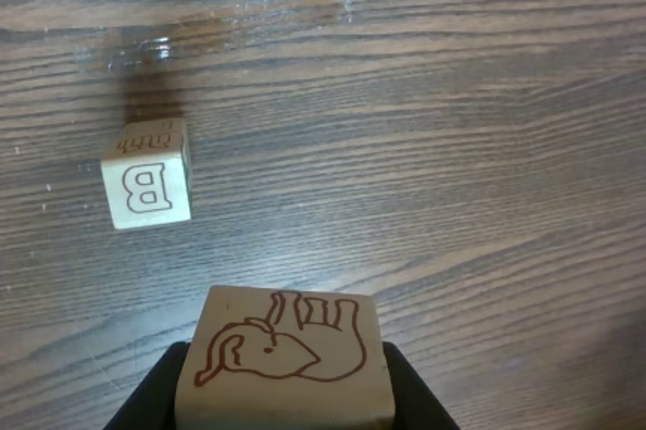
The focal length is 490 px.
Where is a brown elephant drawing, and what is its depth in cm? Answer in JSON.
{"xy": [300, 342], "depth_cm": 8.1}
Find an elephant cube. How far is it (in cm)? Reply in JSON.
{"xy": [284, 391], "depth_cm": 7.1}
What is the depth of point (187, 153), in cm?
21.8
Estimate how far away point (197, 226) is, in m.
0.260
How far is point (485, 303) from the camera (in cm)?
30.6
